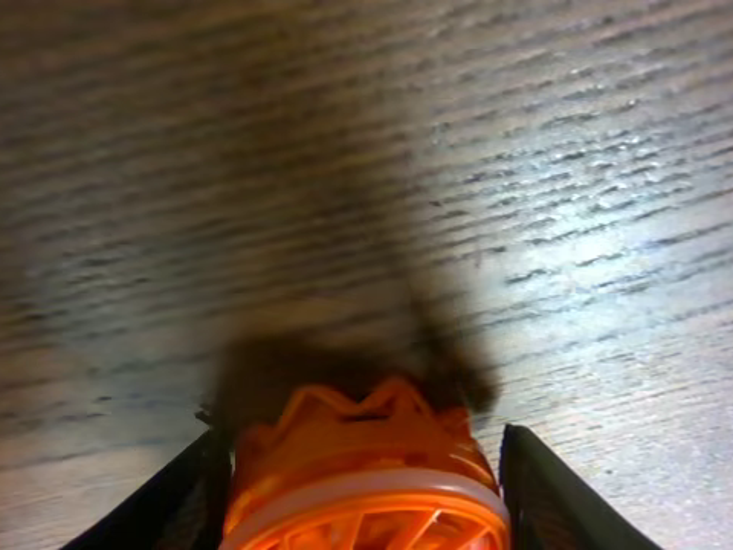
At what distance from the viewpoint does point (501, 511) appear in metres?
0.078

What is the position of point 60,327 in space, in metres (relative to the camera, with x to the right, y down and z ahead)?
(-0.048, 0.008, 0.076)

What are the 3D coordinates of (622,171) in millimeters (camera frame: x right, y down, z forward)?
(36, -15, 71)

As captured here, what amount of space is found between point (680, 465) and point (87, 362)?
0.430ft

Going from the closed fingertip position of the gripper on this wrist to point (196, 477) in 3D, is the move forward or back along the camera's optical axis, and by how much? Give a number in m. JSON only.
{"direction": "back", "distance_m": 0.021}

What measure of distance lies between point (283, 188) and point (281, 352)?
30mm

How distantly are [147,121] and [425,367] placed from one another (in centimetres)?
6.0

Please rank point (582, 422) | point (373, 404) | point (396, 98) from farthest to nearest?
point (582, 422) → point (373, 404) → point (396, 98)

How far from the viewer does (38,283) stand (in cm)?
7.0

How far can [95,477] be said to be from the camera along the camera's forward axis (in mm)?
98

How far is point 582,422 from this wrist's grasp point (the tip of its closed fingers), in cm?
5.0

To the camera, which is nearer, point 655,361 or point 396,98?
point 396,98

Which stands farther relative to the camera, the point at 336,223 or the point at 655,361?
the point at 655,361

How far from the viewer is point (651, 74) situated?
0.063 m

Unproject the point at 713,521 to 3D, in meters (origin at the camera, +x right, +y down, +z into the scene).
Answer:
(0.096, 0.068, 0.139)

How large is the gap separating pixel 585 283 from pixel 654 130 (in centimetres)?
2.6

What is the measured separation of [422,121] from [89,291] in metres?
0.054

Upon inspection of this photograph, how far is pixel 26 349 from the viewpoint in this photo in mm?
77

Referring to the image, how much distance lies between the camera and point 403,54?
0.058 meters

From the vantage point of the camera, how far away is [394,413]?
83 millimetres

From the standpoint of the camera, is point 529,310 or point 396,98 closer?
point 396,98

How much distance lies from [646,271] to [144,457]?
0.098m

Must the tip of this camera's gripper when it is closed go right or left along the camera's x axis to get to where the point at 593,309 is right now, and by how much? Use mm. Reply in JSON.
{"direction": "right", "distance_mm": 42}

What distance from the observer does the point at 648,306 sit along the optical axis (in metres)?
0.087

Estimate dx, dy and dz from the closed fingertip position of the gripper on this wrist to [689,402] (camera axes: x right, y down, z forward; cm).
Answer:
(7.1, -0.8, 1.0)

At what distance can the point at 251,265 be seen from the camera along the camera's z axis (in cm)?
7.3

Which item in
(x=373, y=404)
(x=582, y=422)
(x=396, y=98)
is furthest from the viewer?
(x=582, y=422)
